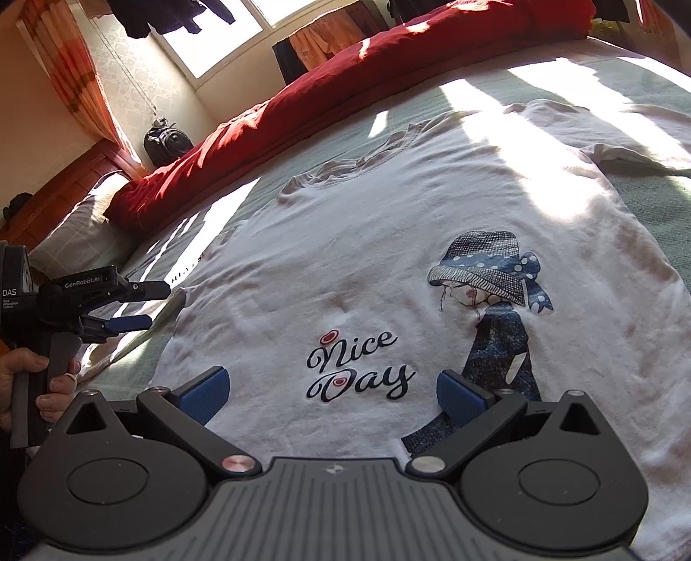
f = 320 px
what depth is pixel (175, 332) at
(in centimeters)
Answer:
The depth is 34.7cm.
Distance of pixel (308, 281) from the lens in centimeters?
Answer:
Estimated at 27.0cm.
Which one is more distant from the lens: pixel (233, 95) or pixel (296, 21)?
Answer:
Pixel (233, 95), by depth.
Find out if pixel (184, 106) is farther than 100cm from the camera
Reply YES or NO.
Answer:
YES
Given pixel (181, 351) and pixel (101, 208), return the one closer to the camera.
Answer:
The closer one is pixel (181, 351).
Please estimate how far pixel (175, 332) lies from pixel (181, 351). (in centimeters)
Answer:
roughly 4.6cm
